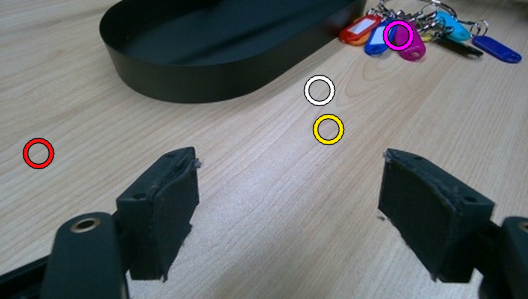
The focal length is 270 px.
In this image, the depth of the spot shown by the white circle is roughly 0.215 m.
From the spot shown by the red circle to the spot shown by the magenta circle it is 0.308 m.
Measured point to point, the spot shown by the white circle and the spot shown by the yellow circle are 0.044 m apart.
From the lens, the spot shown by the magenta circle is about 0.261 m away.
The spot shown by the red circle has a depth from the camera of 0.166 m.
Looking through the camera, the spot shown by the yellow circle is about 0.187 m away.
